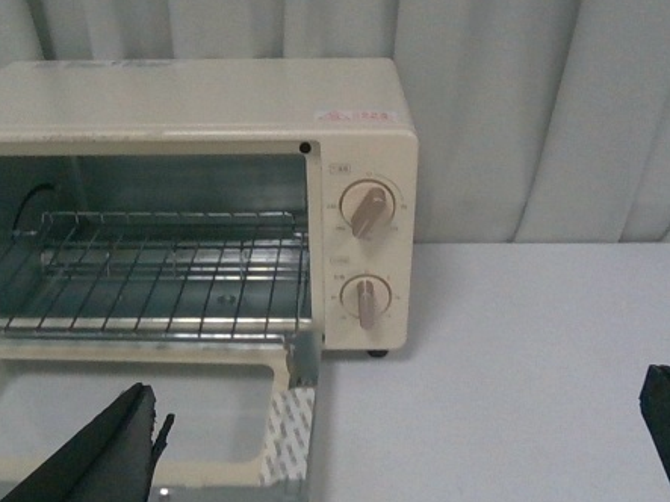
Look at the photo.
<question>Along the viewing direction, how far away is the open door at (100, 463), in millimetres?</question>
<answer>Roughly 80 millimetres from the viewpoint.</answer>
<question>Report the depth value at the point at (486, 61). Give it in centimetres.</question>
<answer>The point at (486, 61) sits about 54.0 centimetres away.</answer>
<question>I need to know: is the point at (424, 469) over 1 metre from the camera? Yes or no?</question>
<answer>no</answer>
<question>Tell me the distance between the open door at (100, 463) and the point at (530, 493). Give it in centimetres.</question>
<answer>The distance is about 36.6 centimetres.</answer>
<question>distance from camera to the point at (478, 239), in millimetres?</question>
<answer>Roughly 636 millimetres from the viewpoint.</answer>
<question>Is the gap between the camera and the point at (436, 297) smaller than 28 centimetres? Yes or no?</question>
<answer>no</answer>
